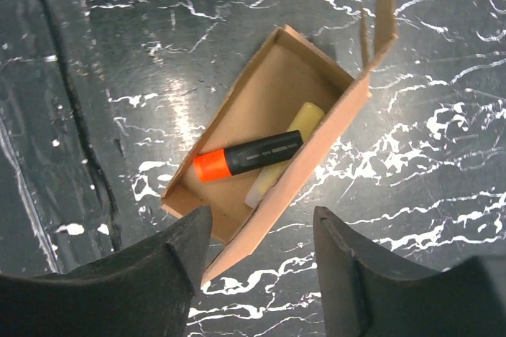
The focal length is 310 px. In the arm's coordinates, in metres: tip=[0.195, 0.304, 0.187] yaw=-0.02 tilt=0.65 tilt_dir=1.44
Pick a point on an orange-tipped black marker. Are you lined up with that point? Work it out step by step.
Orange-tipped black marker: pixel (248, 154)
Going straight down, the gripper lands at: (252, 159)
Offset right in the image ≈ -0.004 m
Offset up in the image ≈ 0.004 m
Image right, in the arm's axes = (cos(yaw), sin(yaw)) = (cos(-0.02), sin(-0.02)) = (1.000, -0.020)
Image up, in the arm's axes = (-sin(yaw), cos(yaw)) = (0.020, 1.000)
Move = offset right × image right + offset up × image up = -0.004 × (1.000, -0.020) + 0.004 × (0.020, 1.000) = (-0.004, 0.004) m
Target = tip + move = (0.195, 0.304) + (-0.004, 0.004) = (0.191, 0.308) m
Length of the move = √((-0.004)² + 0.004²) = 0.006 m
Lined up (within 0.02 m)? 0.006 < 0.02, so yes
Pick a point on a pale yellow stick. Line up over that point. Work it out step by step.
Pale yellow stick: pixel (303, 118)
Going straight down, the gripper lands at: (252, 159)
Offset right in the image ≈ 0.049 m
Offset up in the image ≈ 0.035 m
Image right, in the arm's axes = (cos(yaw), sin(yaw)) = (cos(-0.02), sin(-0.02)) = (1.000, -0.020)
Image up, in the arm's axes = (-sin(yaw), cos(yaw)) = (0.020, 1.000)
Move = offset right × image right + offset up × image up = 0.049 × (1.000, -0.020) + 0.035 × (0.020, 1.000) = (0.050, 0.034) m
Target = tip + move = (0.195, 0.304) + (0.050, 0.034) = (0.245, 0.338) m
Length of the move = √(0.050² + 0.034²) = 0.060 m
Lined up already (within 0.02 m)? 0.060 ≥ 0.02, so no
